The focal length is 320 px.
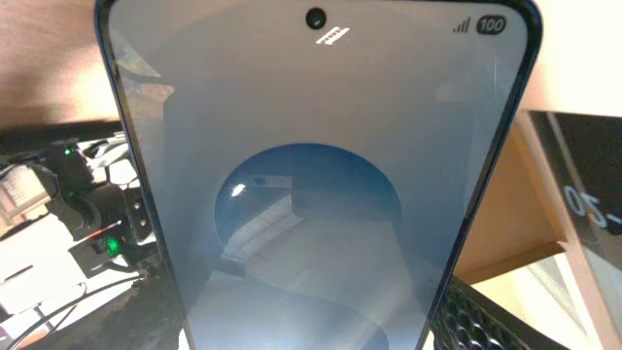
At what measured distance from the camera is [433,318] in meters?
0.088

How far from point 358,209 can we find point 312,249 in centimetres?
1.6

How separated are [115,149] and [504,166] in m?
0.938

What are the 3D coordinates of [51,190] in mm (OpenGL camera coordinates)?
(-374, -21, -448)

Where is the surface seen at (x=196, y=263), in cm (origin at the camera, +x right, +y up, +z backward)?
(-2.9, -2.2, -7.9)

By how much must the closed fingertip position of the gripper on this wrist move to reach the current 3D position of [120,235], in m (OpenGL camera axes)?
(-0.278, -0.054, -0.363)

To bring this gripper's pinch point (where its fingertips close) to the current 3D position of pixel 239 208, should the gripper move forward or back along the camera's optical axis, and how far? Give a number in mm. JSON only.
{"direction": "back", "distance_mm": 24}

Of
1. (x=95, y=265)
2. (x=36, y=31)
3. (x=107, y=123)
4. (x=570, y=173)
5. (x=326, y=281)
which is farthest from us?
(x=570, y=173)

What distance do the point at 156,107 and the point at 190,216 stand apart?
1.00 inches

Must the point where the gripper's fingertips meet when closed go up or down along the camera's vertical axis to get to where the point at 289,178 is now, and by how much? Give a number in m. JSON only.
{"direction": "up", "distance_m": 0.033}

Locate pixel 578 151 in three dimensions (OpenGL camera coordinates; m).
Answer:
(0.629, 0.057, -0.734)

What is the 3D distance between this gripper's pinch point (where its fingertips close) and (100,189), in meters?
0.502

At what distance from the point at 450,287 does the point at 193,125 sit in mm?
76

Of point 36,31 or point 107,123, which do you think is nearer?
point 36,31

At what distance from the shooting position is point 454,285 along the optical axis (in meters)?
0.084

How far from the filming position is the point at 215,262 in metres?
0.079

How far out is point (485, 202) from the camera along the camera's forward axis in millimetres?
881

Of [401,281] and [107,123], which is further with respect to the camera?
[107,123]

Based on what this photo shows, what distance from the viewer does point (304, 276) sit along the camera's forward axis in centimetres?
8.1

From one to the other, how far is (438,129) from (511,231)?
39.79 inches

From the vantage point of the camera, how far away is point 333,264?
0.078 meters

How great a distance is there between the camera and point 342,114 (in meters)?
0.060

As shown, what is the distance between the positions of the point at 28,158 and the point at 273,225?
0.526 meters

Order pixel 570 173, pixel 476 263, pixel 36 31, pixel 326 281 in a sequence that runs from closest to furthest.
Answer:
1. pixel 326 281
2. pixel 36 31
3. pixel 570 173
4. pixel 476 263

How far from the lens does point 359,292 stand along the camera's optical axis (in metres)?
0.083

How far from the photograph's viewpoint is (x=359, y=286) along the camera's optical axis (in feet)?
0.268
